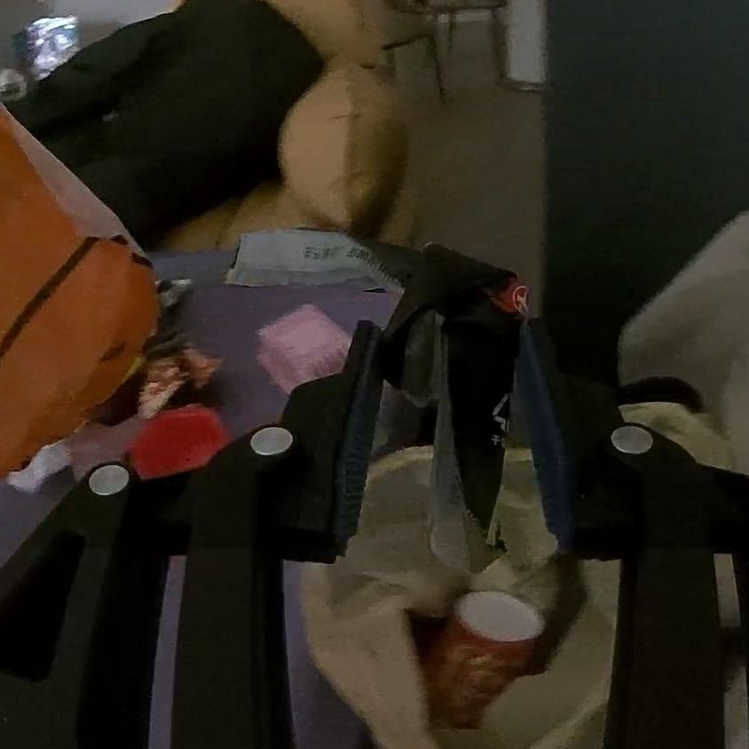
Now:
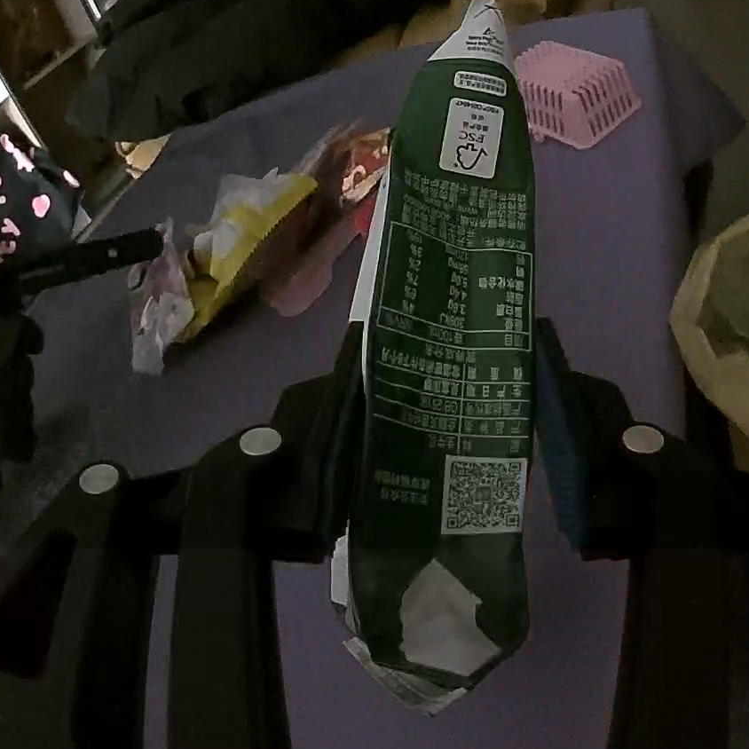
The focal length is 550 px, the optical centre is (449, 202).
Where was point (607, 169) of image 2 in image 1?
hidden
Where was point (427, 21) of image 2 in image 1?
[259, 204]
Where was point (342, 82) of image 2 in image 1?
[163, 274]
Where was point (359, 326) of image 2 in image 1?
hidden
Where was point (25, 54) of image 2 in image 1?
out of view
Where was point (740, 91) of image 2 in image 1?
hidden
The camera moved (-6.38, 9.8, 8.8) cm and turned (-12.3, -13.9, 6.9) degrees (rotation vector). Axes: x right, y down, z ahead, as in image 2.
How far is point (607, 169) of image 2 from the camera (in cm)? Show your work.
Same point in image 1: hidden, so can't triangulate
Depth by eye ≈ 27.8 cm
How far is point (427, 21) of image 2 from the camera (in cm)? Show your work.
Same point in image 1: (259, 204)
Lens distortion: too large to triangulate
Depth by eye ≈ 67.4 cm
